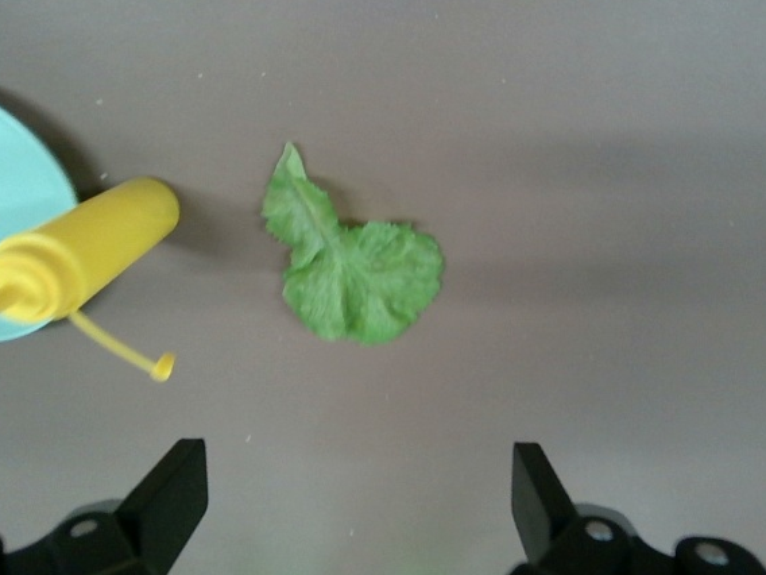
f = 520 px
Q: To aim straight at the leaf at pixel (360,282), how far up or down in the tool frame should the gripper travel (centimeters)?
A: up by 1.7cm
Q: To aim straight at the mint-green plate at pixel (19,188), how far up or down in the tool frame should the gripper travel (centimeters)?
A: up by 9.0cm
Q: To aim straight at the yellow bottle, how far up or down in the tool frame should the gripper travel (centimeters)?
A: up by 4.7cm
Q: Looking at this photo, what's the depth of the yellow bottle (centimeters)?
A: 25.1cm
Q: gripper pushed 50cm where it points... still short of the leaf at pixel (360,282)? Reply YES or NO.
A: NO
Q: Forward distance along the gripper's axis, fingertips to the mint-green plate (centimeters)?
A: 22.7cm
